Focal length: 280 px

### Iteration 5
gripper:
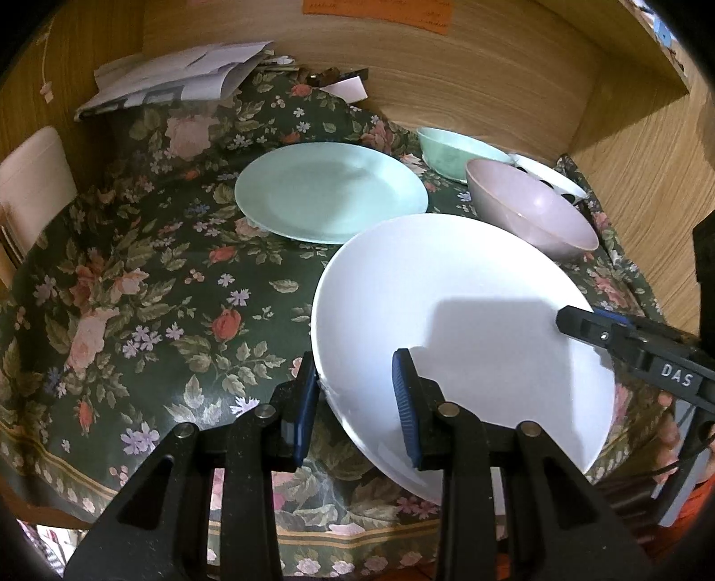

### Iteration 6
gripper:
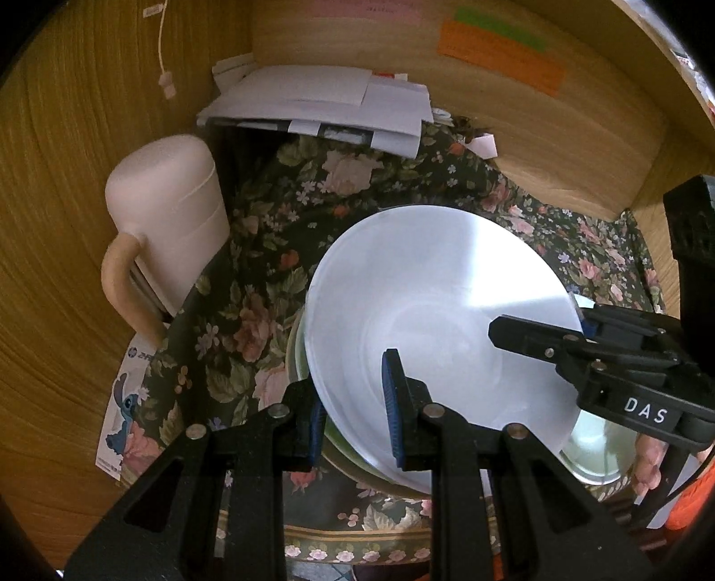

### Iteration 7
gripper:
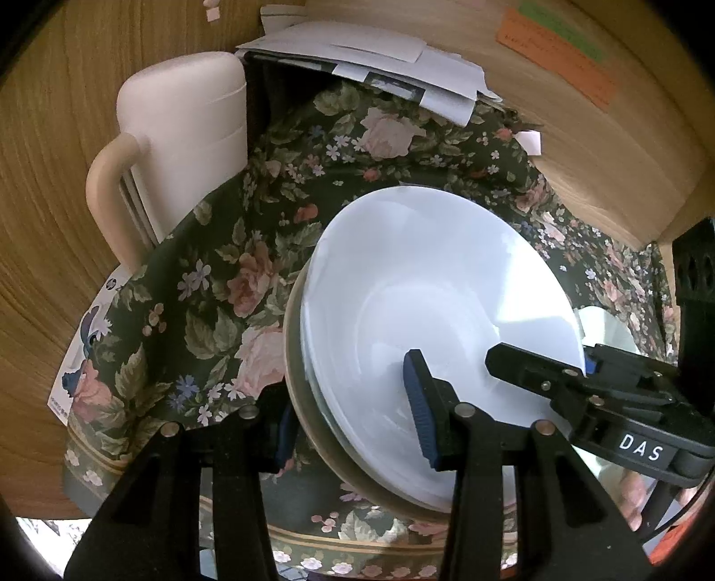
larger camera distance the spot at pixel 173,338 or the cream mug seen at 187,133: The spot at pixel 173,338
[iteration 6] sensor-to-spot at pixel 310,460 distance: 7 centimetres
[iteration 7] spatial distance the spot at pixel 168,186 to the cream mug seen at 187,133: 3 centimetres
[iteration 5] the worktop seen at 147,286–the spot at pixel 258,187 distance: 14 centimetres
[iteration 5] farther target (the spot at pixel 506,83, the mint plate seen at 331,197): The spot at pixel 506,83
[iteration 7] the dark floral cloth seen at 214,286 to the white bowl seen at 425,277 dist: 13 centimetres
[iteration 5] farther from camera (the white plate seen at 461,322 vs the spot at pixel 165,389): The white plate seen at 461,322
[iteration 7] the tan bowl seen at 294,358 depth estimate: 9 centimetres
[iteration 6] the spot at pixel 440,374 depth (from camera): 13 centimetres
